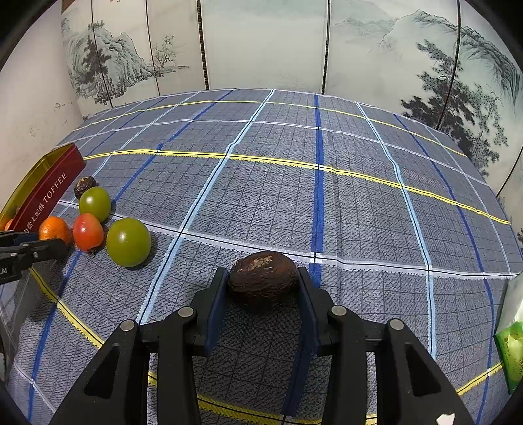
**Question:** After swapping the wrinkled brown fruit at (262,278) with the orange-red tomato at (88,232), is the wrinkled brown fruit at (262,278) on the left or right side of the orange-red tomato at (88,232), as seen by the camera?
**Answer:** left

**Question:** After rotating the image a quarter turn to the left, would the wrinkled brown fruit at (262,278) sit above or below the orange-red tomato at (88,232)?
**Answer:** above

